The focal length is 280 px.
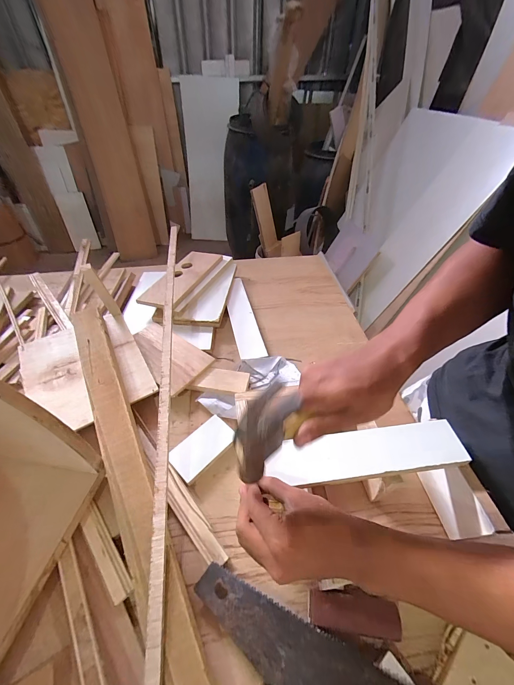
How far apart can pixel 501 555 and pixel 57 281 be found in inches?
44.67

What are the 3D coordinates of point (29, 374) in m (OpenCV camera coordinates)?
(-0.467, 0.066, 0.569)

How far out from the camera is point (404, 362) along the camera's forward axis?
287 mm

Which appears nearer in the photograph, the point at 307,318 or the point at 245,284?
the point at 307,318

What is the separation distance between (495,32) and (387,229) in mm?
1277

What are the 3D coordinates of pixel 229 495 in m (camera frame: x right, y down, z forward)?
(-0.044, 0.245, 0.444)

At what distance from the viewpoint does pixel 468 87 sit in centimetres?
167.8

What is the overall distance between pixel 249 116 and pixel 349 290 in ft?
4.64

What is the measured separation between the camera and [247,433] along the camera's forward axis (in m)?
0.25

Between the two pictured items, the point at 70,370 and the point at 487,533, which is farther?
the point at 70,370

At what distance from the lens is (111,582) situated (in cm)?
35.7

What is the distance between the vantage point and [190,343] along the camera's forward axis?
0.67 metres

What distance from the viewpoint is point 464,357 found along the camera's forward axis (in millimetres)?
455

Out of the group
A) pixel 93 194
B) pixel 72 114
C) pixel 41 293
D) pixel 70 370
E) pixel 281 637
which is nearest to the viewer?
pixel 281 637

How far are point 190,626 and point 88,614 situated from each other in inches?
5.04

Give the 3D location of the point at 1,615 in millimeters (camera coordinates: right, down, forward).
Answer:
(-287, 307, 311)

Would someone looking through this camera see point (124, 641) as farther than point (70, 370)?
No

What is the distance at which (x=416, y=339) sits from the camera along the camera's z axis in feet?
0.95

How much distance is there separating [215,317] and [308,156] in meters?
1.96

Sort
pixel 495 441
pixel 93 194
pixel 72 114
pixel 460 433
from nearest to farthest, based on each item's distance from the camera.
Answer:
pixel 495 441 < pixel 460 433 < pixel 72 114 < pixel 93 194

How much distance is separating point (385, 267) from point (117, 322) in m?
1.26

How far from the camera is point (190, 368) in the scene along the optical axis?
1.950 feet

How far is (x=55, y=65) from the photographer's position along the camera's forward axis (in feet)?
5.28
